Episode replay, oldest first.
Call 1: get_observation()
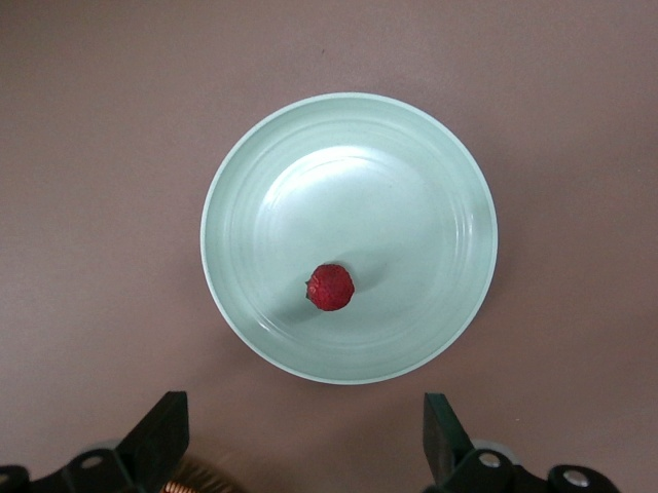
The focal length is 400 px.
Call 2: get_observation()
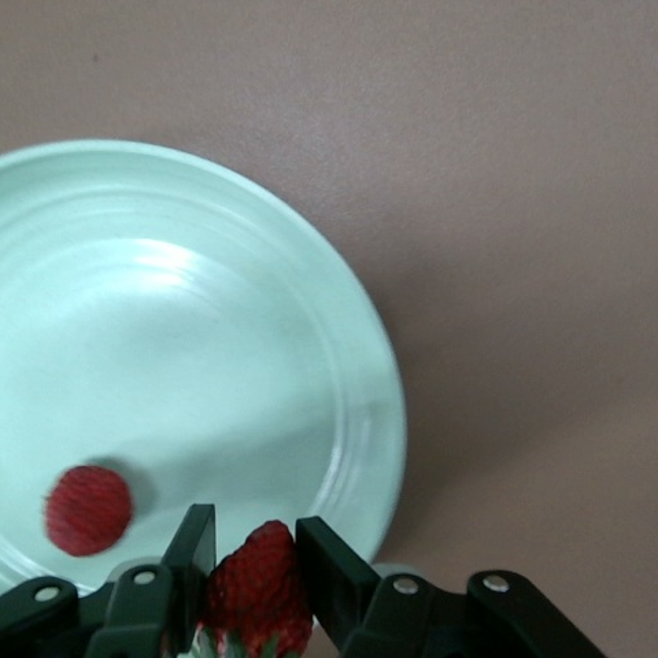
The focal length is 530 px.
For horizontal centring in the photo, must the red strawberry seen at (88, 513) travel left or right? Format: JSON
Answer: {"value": "right"}
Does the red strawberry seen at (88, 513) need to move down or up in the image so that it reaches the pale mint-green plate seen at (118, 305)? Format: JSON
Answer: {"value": "up"}
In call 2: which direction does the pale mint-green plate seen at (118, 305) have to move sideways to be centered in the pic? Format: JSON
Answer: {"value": "right"}
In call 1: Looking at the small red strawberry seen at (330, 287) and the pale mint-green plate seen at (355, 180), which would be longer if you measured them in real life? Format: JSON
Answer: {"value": "pale mint-green plate"}
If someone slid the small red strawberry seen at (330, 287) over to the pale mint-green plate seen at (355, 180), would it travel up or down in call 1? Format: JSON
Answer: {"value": "up"}
